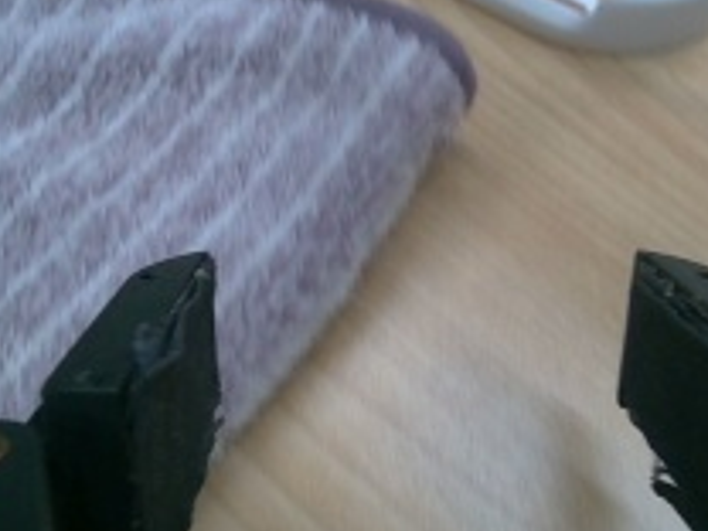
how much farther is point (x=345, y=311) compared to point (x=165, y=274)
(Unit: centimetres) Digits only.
5.8
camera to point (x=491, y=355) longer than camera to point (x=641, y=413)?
Yes.
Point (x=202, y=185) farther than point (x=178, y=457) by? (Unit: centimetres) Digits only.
7.0
